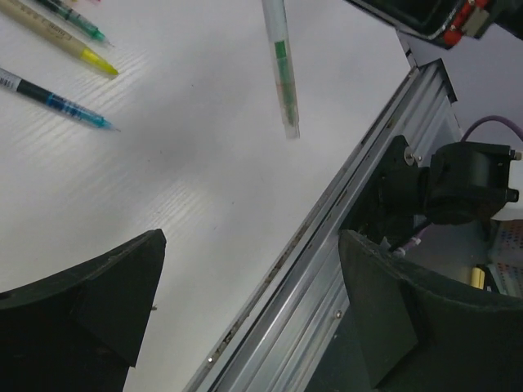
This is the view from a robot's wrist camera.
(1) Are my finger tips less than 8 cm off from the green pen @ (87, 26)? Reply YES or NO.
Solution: NO
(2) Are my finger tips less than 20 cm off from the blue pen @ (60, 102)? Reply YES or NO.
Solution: YES
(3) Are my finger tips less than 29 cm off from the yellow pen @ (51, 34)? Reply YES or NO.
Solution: YES
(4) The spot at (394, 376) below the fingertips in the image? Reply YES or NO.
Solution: YES
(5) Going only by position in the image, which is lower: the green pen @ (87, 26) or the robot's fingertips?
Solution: the robot's fingertips
